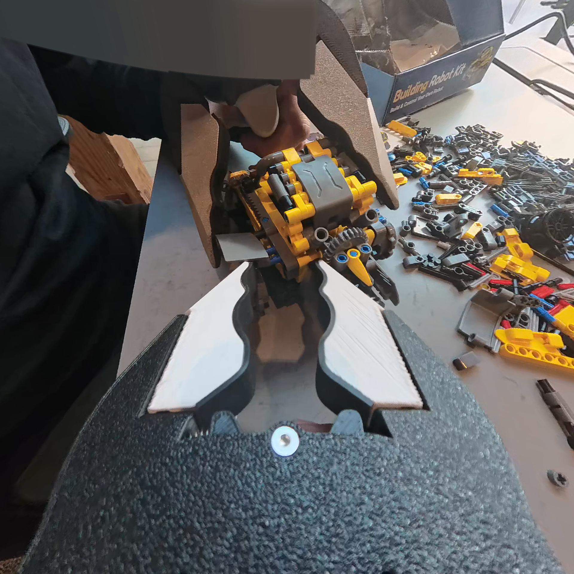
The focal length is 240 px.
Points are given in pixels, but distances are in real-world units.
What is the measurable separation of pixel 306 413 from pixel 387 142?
1.086 feet

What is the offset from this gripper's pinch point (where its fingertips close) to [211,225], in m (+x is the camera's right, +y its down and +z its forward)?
(-0.050, -0.027, 0.007)

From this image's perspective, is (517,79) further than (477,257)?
Yes

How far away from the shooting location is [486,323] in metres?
0.182

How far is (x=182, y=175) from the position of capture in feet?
0.508

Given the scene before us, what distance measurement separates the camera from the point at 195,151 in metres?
0.151

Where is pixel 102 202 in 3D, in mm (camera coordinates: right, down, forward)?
(-284, -130, 372)

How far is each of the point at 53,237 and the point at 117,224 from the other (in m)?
0.127

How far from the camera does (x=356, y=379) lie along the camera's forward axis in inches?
2.72

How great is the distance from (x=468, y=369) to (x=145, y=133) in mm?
418

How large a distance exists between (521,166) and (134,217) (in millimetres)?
510

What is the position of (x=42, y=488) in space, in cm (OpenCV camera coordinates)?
(-23.0, 19.0, 22.7)

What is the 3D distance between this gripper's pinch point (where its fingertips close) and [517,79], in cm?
58.1

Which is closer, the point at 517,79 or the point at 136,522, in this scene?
the point at 136,522

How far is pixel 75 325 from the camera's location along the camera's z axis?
23.4 cm

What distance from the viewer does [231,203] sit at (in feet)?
0.645

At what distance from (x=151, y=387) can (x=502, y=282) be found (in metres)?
0.255

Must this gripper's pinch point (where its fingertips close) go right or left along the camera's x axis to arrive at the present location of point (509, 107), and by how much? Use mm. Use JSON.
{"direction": "right", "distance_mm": 334}

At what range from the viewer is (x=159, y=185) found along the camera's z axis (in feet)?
0.879

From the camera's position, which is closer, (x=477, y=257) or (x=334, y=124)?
(x=334, y=124)

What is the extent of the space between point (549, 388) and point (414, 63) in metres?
0.377

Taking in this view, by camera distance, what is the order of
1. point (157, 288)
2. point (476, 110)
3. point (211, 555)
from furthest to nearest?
1. point (476, 110)
2. point (157, 288)
3. point (211, 555)

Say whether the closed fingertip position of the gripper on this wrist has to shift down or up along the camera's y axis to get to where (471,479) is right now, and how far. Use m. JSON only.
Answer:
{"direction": "down", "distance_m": 0.054}

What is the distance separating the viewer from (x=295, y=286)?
0.179m

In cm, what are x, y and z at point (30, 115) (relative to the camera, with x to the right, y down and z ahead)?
(-22.2, -14.9, 20.9)

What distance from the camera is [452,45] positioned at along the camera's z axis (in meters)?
0.312

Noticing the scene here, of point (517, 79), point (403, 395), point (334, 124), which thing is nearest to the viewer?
point (403, 395)
